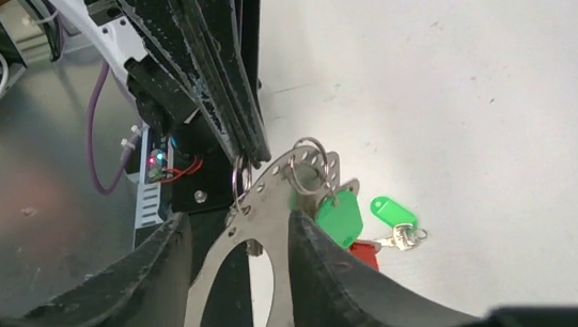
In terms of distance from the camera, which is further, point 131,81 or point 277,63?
point 277,63

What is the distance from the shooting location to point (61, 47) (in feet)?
2.380

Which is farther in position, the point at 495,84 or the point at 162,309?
the point at 495,84

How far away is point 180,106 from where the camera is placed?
437 millimetres

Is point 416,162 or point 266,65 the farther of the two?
point 266,65

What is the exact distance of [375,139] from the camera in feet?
1.650

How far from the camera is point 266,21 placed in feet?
2.121

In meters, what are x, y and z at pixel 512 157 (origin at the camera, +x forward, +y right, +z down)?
(0.460, 0.211, -0.006)

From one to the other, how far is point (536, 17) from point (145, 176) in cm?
48.8

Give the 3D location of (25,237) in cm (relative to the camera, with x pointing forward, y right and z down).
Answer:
(52.8, -32.0, 9.0)

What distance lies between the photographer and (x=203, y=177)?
1.692 ft

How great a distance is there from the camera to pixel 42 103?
66.3 cm

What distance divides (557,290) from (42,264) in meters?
0.509

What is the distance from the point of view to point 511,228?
0.423m

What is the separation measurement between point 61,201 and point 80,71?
0.238 metres

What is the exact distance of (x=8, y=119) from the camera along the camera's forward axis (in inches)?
26.00

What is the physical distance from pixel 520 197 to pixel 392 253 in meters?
0.126

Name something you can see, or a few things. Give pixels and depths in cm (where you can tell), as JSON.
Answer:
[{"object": "green-capped key", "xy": [393, 213], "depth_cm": 44.7}, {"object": "keyring", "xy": [265, 209]}]
